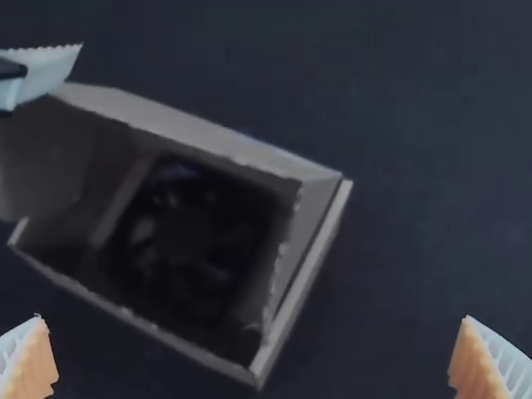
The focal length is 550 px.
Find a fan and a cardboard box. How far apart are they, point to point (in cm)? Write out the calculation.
Fan: pixel (190, 233), depth ≈ 39.3 cm
Cardboard box: pixel (78, 153), depth ≈ 34.5 cm
Gap across the image ≈ 8.9 cm
Depth gap = 39.3 − 34.5 = 4.8 cm
Straight-line distance = √(gap across the image² + depth gap²) = √(8.9² + 4.8²) = 10.1 cm
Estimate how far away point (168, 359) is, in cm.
37.8
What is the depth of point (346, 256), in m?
0.40
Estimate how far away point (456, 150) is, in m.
0.42
